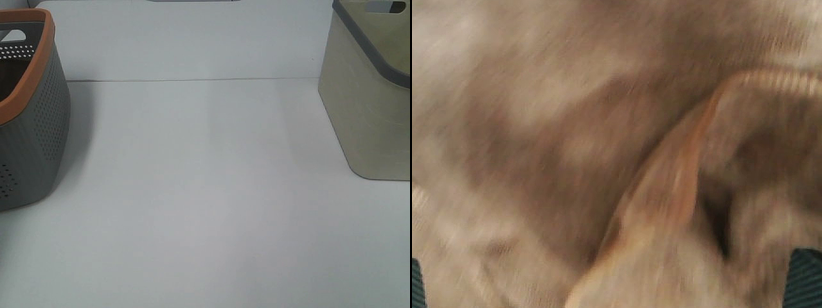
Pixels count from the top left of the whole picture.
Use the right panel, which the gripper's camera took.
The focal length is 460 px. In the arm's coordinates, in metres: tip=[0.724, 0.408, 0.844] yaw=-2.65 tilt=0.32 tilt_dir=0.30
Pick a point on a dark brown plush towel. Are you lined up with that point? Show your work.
Dark brown plush towel: pixel (584, 138)
Going straight down, the gripper lands at: (634, 228)
Error right in the picture ≈ -0.023 m
Error up in the picture ≈ 0.025 m
Picture right, in the arm's axes = (cos(yaw), sin(yaw)) = (cos(-2.65), sin(-2.65)) = (-0.882, -0.472)
Picture up, in the arm's axes = (-sin(yaw), cos(yaw)) = (0.472, -0.882)
Move = error right × picture right + error up × picture up = -0.023 × (-0.882, -0.472) + 0.025 × (0.472, -0.882) = (0.032, -0.011) m
New position = tip + move = (0.724, 0.408) + (0.032, -0.011) = (0.756, 0.397) m
Length of the move = √(0.032² + (-0.011)²) = 0.034 m
Lined up (within 0.02 m)? 0.034 ≥ 0.02, so no
